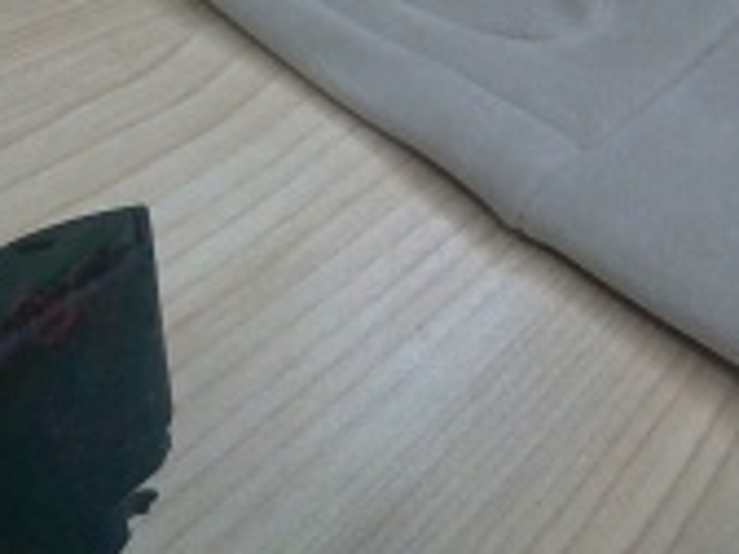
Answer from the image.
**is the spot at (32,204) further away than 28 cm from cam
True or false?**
False.

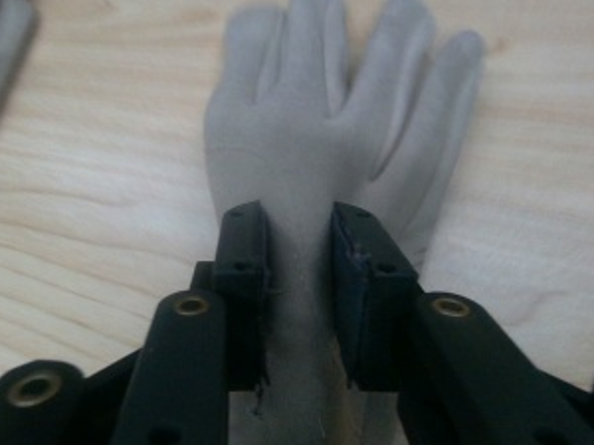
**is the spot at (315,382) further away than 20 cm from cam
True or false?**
False.

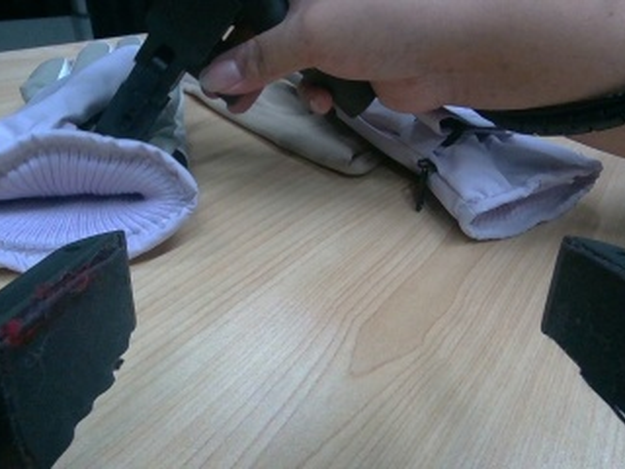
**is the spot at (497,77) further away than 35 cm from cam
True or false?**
False.

